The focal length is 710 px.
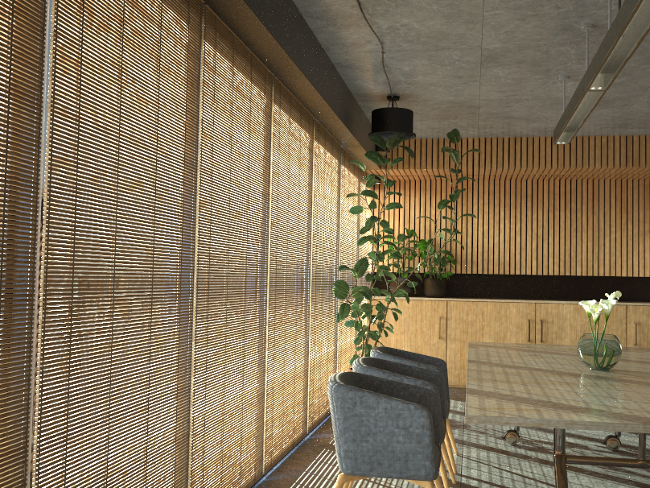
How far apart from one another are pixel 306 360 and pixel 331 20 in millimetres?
3084

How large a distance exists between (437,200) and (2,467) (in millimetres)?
8998

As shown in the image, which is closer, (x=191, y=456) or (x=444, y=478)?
(x=191, y=456)

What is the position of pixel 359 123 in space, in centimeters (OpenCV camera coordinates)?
(39, -137, 811)

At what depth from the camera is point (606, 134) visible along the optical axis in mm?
9315

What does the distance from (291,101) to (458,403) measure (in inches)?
185

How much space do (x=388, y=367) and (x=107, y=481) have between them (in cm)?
275

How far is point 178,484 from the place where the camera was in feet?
12.5

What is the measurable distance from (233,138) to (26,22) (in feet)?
7.12

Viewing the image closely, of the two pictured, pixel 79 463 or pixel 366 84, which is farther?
pixel 366 84

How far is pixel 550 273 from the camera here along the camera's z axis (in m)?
10.5

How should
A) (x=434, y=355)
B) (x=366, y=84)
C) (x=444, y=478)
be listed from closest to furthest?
(x=444, y=478), (x=366, y=84), (x=434, y=355)

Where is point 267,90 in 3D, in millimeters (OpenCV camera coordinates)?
(-429, -1147, 5354)

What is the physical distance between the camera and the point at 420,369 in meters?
5.42

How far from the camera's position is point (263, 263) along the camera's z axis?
530 centimetres

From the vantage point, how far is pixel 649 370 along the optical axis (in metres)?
4.86

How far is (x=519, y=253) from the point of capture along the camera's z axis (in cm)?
1064

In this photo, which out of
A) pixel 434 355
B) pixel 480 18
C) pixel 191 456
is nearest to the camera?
pixel 191 456

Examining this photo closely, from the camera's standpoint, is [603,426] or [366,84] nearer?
[603,426]

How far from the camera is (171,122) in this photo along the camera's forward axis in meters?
3.68

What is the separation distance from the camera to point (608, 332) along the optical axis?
384 inches

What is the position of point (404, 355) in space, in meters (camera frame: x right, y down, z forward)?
(0.70, 0.99, 6.31)

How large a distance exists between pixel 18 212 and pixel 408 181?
8.94 metres
